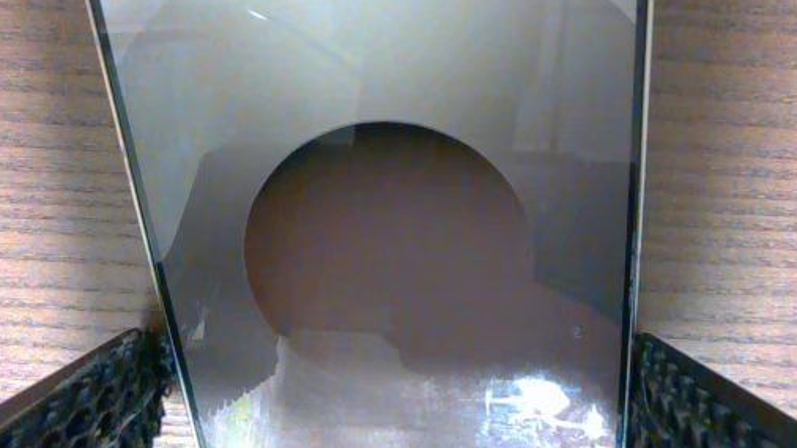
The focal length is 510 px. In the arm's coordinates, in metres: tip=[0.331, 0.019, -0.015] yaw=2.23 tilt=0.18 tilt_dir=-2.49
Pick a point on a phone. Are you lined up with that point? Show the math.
Phone: at (375, 59)
Going straight down, the gripper lands at: (396, 359)
Error right in the picture: about -0.003 m
Error up in the picture: about 0.055 m
Picture right, in the arm's axes = (cos(yaw), sin(yaw)) = (cos(2.23), sin(2.23)) = (-0.612, 0.790)
Picture up, in the arm's axes = (-sin(yaw), cos(yaw)) = (-0.790, -0.612)
Move = error right * picture right + error up * picture up = -0.003 * (-0.612, 0.790) + 0.055 * (-0.790, -0.612) = (-0.042, -0.036) m
Goal = tip + move = (0.331, 0.019) + (-0.042, -0.036) = (0.289, -0.017) m
Distance to move = sqrt((-0.042)^2 + (-0.036)^2) = 0.055 m
Lined up (within 0.02 m)? 0.055 >= 0.02, so no
